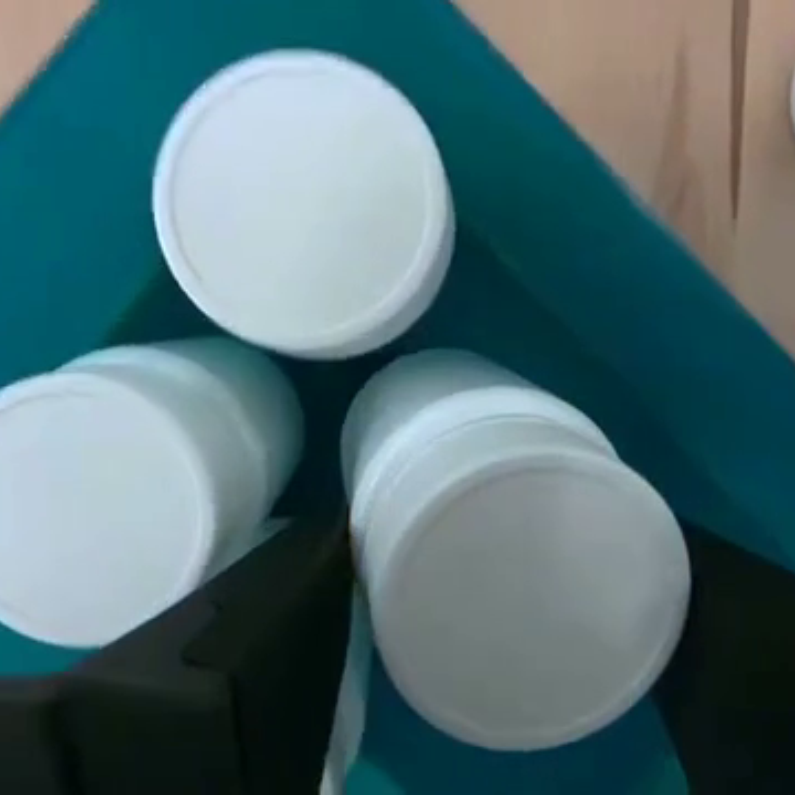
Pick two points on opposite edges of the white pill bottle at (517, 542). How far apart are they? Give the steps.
True span ≈ 3.5 cm
Endpoints: (362, 579), (668, 508)
Apparent span = √((668 − 362)² + (579 − 508)²) = 314 px
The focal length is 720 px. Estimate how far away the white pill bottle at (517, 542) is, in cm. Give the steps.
Depth = focal length × true span ÷ apparent span = 720 × 3.5 ÷ 314 = 8.0 cm
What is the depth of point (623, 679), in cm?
8.2
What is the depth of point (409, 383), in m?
0.12
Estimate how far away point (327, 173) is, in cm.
8.4
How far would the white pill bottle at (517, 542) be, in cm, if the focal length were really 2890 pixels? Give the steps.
Depth = focal length × true span ÷ apparent span = 2890 × 3.5 ÷ 314 = 32.2 cm
